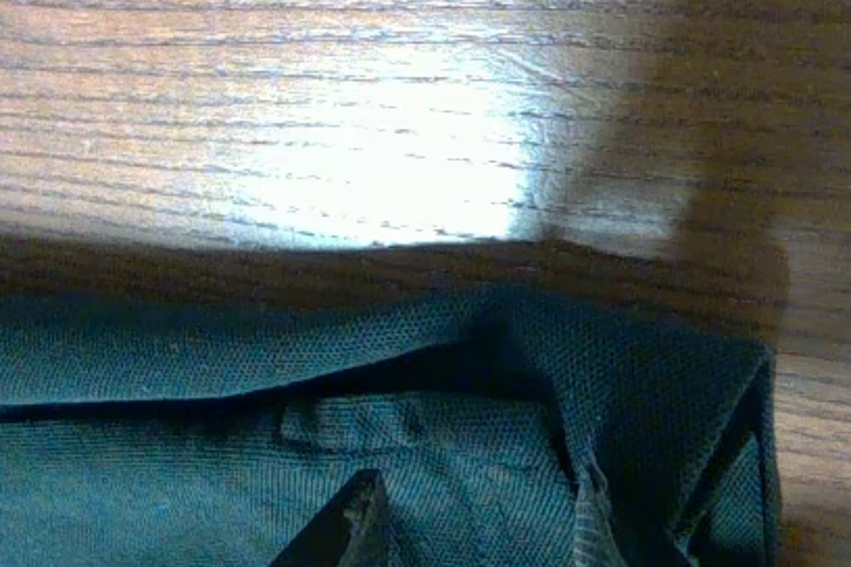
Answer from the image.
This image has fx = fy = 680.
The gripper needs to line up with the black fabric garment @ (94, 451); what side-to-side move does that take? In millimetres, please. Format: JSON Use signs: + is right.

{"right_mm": -75}

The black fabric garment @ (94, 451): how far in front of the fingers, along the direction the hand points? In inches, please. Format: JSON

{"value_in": 1.2}

